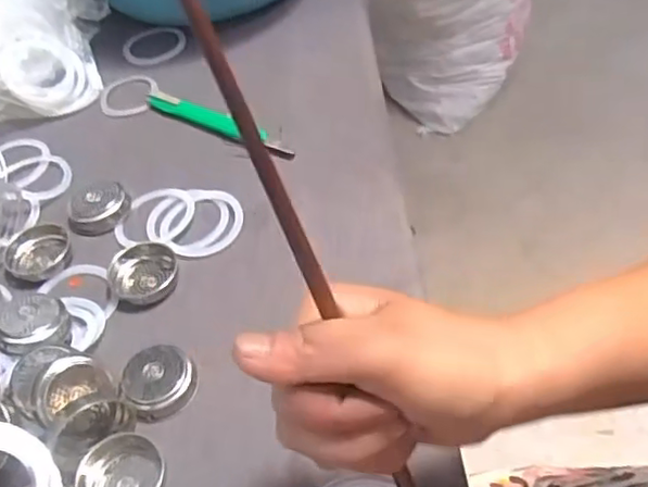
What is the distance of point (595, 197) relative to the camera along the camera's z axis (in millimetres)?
1425

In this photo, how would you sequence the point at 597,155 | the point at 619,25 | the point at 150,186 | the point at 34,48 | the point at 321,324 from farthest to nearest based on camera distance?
the point at 619,25 > the point at 597,155 > the point at 34,48 > the point at 150,186 > the point at 321,324

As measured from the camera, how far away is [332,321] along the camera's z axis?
8.90 inches

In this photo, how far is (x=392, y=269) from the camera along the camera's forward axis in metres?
0.42

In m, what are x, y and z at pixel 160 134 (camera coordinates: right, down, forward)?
(-0.132, -0.088, 0.541)

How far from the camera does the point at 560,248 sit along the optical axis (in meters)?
1.32

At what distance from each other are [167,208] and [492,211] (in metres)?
1.02

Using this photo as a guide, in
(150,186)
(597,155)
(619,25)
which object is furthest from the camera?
(619,25)

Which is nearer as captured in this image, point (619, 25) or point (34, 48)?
point (34, 48)

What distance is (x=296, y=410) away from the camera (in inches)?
9.07

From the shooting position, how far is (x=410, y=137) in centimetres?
154.1

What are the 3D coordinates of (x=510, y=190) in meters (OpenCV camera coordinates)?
(0.392, -0.111, 1.439)

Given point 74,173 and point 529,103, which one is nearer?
point 74,173

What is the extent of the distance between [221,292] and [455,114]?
1.20m

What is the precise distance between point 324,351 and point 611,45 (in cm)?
173.0

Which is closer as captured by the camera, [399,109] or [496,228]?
[496,228]

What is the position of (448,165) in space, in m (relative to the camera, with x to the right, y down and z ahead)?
(0.270, -0.168, 1.482)

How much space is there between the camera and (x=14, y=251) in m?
0.46

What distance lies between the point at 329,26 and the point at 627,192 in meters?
1.03

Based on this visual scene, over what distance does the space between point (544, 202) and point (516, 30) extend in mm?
412

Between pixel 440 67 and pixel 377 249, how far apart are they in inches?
46.31

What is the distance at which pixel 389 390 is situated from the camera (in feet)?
0.73

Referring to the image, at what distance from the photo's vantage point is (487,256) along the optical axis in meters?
1.30
